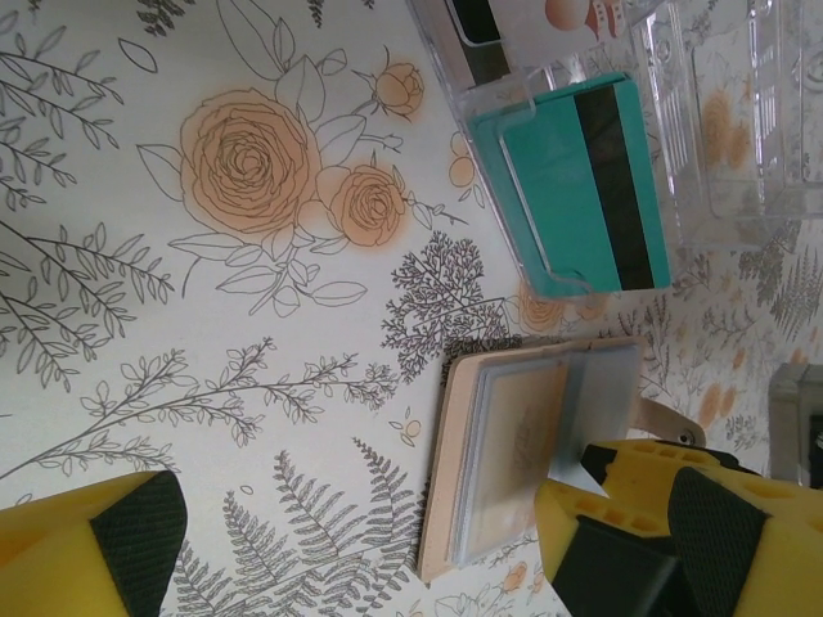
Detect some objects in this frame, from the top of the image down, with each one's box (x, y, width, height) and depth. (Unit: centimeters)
1. clear plastic container: [409, 0, 414, 289], 33.4 cm
2. teal card: [469, 73, 201, 224], 18.0 cm

